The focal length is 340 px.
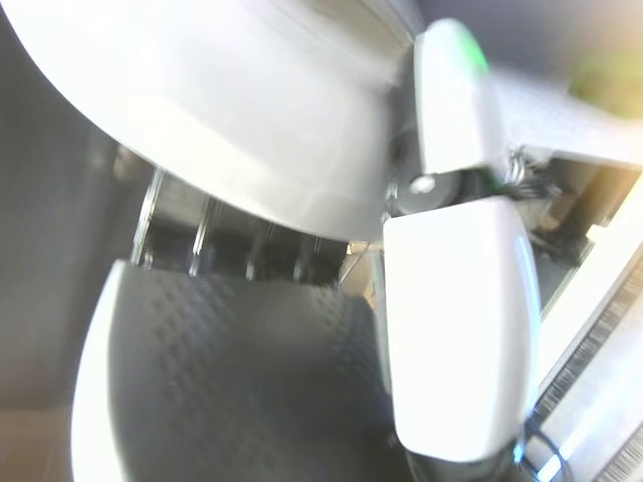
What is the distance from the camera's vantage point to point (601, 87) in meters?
0.155

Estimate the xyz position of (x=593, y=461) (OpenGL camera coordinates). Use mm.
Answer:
(300, -226, -371)

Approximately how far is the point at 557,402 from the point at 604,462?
75 millimetres

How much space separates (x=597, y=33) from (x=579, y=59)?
0.020m

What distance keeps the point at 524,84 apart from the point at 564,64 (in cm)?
3.5

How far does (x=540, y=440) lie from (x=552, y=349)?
0.117 meters

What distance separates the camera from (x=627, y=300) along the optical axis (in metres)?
0.378

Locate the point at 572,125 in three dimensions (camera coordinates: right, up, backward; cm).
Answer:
(15.7, 9.2, -21.4)

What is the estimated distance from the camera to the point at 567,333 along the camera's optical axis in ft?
1.387

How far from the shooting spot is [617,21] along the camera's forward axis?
4.48 inches

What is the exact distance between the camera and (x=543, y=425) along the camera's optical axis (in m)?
0.423

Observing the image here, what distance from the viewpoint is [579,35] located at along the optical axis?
128 mm

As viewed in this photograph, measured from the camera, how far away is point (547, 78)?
168mm

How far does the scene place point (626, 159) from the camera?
0.234 m

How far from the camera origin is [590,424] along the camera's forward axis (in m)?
0.380

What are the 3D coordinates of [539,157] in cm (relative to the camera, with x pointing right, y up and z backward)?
(50.3, 26.3, -80.1)
